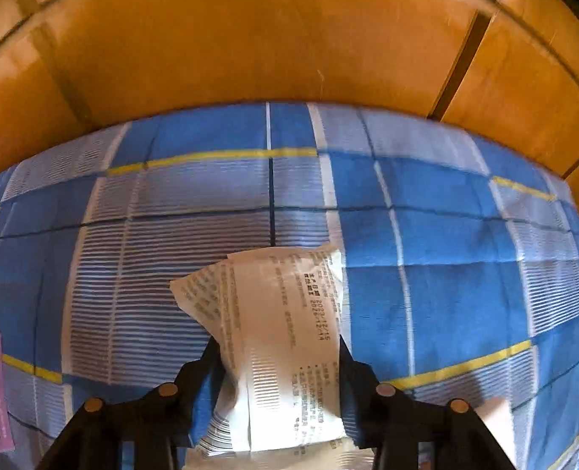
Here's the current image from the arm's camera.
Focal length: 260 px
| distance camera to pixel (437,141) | 20.0 centimetres. |
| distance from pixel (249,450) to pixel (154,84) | 27.0 centimetres. |
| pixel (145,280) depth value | 12.9 centimetres. |
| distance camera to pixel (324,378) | 8.6 centimetres. |
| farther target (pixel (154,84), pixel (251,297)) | Pixel (154,84). |
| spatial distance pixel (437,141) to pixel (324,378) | 21.9 centimetres. |
